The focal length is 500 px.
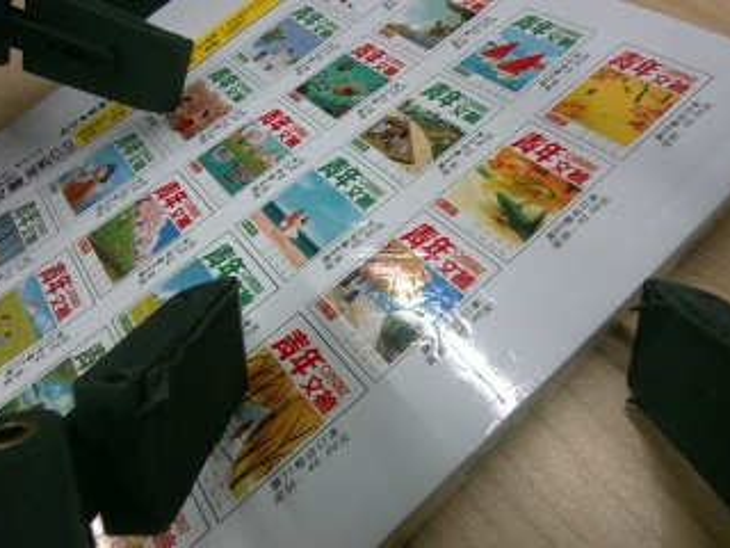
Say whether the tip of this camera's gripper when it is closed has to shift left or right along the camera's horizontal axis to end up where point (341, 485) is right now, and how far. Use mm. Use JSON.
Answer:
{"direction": "left", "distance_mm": 19}

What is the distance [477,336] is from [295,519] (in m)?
0.041

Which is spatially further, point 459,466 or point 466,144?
point 466,144

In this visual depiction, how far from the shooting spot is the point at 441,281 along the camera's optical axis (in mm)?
90

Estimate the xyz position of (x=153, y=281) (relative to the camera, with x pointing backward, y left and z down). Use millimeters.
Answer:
(-114, 47, 2)

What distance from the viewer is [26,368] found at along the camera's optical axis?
11.1cm

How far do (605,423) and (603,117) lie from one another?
0.069 metres

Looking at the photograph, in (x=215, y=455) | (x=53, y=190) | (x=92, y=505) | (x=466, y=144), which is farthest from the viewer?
(x=53, y=190)

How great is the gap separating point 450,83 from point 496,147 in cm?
4.0

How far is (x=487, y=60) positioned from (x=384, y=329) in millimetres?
88

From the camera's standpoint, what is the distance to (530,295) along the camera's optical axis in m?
0.084

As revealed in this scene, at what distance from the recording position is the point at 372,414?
8.1 cm

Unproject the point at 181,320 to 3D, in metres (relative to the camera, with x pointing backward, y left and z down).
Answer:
(-0.075, 0.027, 0.007)

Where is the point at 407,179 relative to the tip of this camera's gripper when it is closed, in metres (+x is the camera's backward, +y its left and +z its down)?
(0.006, 0.007, -0.027)

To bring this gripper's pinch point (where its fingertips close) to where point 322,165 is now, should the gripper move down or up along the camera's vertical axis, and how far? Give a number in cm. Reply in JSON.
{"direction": "up", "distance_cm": 3.3}

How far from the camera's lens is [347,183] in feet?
0.365

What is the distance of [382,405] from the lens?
0.082 meters

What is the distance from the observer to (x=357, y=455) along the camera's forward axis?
0.079 m

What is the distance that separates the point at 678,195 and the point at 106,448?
0.358 ft

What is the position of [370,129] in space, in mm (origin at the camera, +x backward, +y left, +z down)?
(-124, -2, -36)

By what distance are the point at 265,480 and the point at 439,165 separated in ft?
0.227

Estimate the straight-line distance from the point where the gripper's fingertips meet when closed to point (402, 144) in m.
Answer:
0.037

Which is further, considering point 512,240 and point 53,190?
point 53,190

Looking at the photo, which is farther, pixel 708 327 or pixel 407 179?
pixel 407 179

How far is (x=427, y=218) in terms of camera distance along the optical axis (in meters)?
0.098

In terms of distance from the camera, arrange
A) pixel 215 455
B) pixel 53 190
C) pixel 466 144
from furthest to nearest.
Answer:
1. pixel 53 190
2. pixel 466 144
3. pixel 215 455

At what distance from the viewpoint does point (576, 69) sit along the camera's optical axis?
12.3cm
